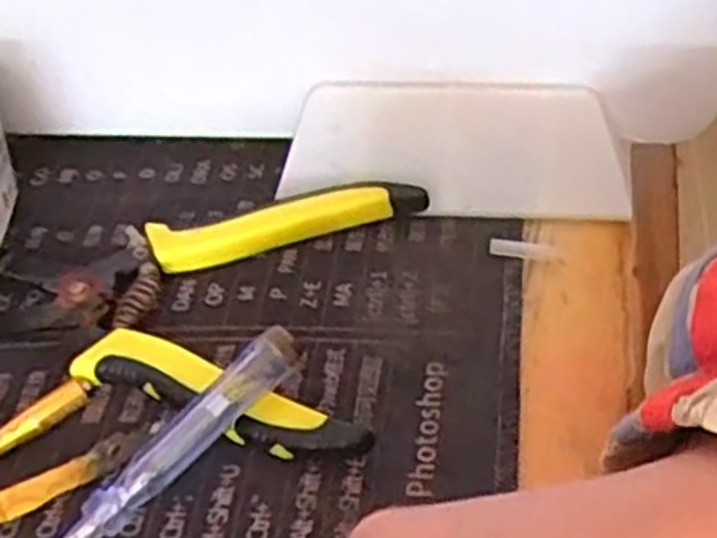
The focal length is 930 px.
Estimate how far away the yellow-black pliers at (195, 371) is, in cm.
31.8
